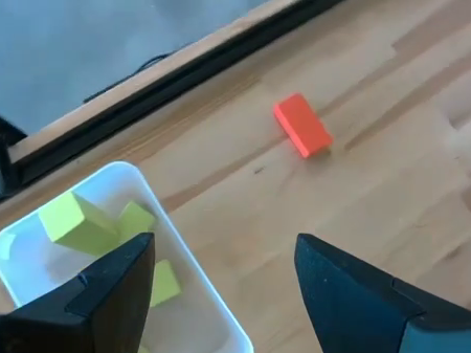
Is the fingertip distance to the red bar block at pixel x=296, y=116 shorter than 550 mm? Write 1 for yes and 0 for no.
1
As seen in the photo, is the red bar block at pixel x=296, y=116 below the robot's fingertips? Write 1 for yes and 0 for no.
0
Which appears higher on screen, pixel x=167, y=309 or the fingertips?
the fingertips
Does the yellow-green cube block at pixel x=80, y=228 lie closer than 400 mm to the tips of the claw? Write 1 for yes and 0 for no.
1
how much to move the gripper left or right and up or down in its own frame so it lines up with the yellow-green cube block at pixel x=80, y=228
100 mm to the left, 57 mm down
